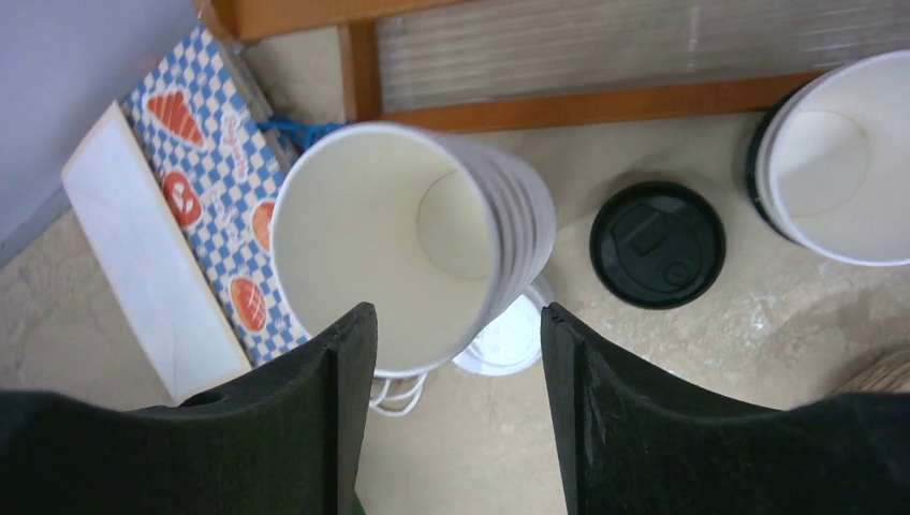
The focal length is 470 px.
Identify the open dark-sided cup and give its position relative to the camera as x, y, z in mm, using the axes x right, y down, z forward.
213, -66, 267
